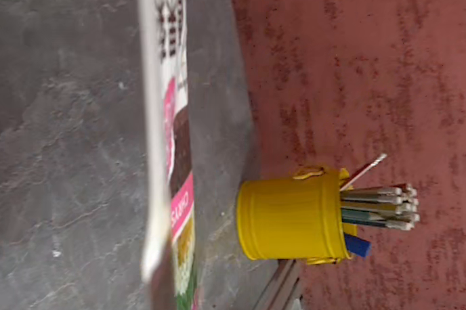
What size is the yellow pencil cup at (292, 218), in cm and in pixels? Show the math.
Real span ≈ 11.2 cm
Edges: (237, 224), (340, 213)
Span in pixels = √((340 - 237)² + (224 - 213)²) = 104 px
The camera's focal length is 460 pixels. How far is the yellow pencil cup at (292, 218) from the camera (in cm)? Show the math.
Distance = focal length × real span / span in pixels = 460 × 11.2 / 104 = 49.5 cm
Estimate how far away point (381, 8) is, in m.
0.548
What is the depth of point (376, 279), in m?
0.661
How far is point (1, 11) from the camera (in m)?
0.260
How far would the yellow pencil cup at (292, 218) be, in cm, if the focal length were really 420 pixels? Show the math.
Distance = focal length × real span / span in pixels = 420 × 11.2 / 104 = 45.2 cm
